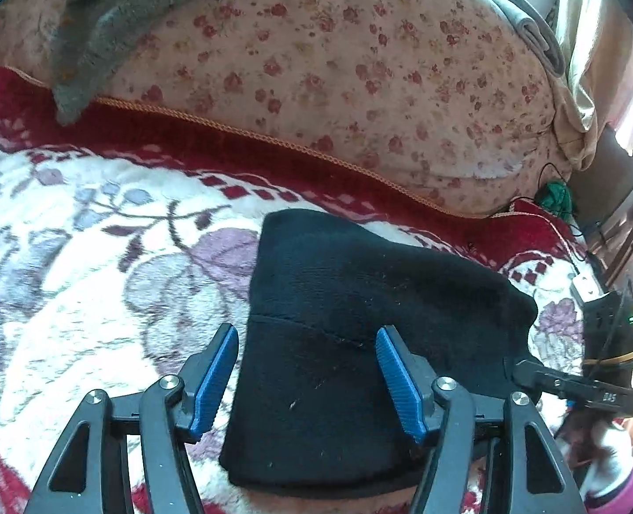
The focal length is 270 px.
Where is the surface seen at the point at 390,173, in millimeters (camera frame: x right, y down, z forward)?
(119, -133, 411)

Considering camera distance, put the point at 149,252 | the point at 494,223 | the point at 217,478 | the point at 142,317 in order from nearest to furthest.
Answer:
the point at 217,478, the point at 142,317, the point at 149,252, the point at 494,223

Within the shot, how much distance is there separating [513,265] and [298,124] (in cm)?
46.4

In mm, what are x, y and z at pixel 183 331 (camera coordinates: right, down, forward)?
(-77, 43, 141)

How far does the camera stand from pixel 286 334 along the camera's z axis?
0.111 metres

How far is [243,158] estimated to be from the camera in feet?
1.067

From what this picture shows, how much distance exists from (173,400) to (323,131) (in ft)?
1.225

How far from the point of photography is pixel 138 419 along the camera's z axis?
0.186 feet

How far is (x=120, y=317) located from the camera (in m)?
0.127

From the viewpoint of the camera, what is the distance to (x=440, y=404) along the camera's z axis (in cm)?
6.8

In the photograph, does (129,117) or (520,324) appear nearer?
(520,324)

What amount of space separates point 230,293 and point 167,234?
0.071m

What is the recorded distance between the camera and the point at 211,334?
0.481ft

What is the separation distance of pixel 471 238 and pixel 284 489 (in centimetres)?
50.8

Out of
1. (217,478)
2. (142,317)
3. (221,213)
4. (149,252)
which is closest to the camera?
(217,478)

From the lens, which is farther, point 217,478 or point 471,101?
point 471,101

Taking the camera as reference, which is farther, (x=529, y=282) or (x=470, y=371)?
(x=529, y=282)

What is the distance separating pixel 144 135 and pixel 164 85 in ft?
0.254

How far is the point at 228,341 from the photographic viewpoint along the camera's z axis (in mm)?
99

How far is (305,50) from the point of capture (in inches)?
12.15

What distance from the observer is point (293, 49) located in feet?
0.996

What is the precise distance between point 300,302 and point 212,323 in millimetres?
67

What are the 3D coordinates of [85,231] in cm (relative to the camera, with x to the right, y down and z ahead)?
(-17.5, -2.2, 15.1)
